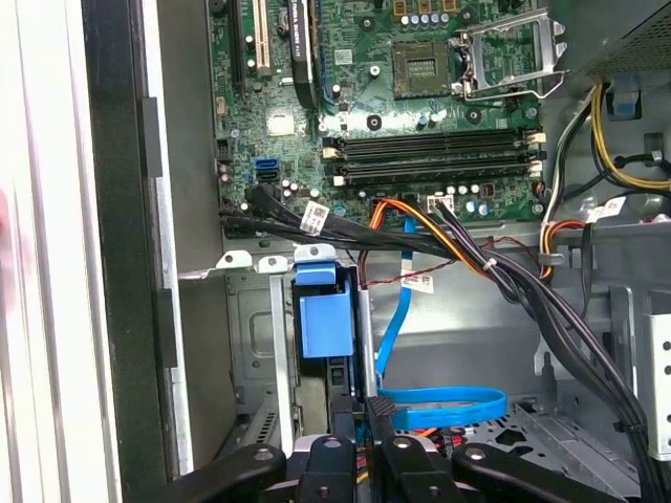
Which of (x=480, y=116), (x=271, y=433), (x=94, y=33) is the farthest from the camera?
(x=480, y=116)

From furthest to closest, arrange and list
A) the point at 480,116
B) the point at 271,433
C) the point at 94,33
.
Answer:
1. the point at 480,116
2. the point at 271,433
3. the point at 94,33

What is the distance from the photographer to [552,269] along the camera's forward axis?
0.289 metres

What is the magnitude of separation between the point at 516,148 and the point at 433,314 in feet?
0.463

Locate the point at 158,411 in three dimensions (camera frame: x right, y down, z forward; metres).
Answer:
(-0.068, 0.061, 0.161)

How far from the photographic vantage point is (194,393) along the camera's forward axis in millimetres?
233

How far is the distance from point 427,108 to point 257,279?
18.6cm

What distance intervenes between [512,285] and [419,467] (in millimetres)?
180

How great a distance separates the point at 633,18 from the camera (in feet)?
0.727

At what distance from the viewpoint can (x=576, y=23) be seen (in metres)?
0.272

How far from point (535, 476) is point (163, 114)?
0.174m

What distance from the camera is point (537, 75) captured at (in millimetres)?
292

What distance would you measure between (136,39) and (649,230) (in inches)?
9.87

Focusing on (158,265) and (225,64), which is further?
(225,64)

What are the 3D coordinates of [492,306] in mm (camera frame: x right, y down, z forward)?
(128, 40, 333)

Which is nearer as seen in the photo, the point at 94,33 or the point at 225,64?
the point at 94,33

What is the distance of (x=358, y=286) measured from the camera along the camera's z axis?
18.8 centimetres

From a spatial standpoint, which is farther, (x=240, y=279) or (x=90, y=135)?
(x=240, y=279)

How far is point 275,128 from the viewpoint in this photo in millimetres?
316

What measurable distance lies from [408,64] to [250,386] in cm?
27.8

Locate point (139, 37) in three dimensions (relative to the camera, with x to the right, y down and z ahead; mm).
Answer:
(-77, -87, 164)

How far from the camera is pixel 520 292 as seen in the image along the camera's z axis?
0.831 ft

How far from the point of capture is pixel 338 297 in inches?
6.95
